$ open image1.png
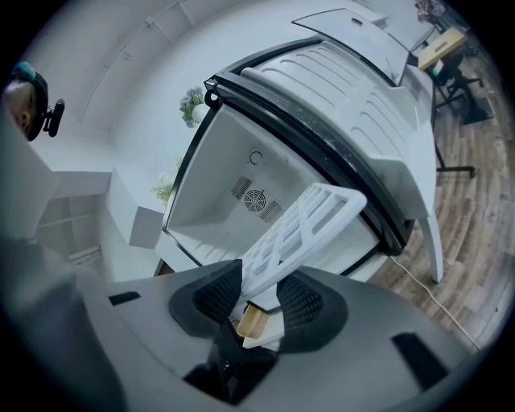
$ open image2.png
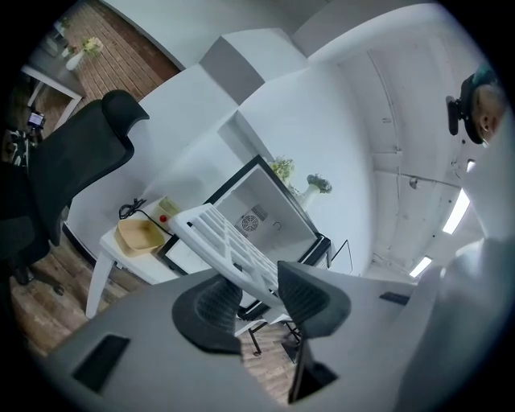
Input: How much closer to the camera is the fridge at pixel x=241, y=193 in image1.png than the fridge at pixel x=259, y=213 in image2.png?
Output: 5.6 inches
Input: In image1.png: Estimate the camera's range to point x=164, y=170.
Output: 26.6 inches
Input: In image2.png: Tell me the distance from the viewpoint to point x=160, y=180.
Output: 25.5 inches
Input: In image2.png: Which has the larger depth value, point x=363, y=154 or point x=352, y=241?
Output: point x=352, y=241
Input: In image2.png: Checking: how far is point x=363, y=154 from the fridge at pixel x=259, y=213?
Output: 64.1 inches
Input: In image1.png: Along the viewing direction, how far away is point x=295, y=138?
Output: 5.6 inches
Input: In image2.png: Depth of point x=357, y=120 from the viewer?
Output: 39.3 inches
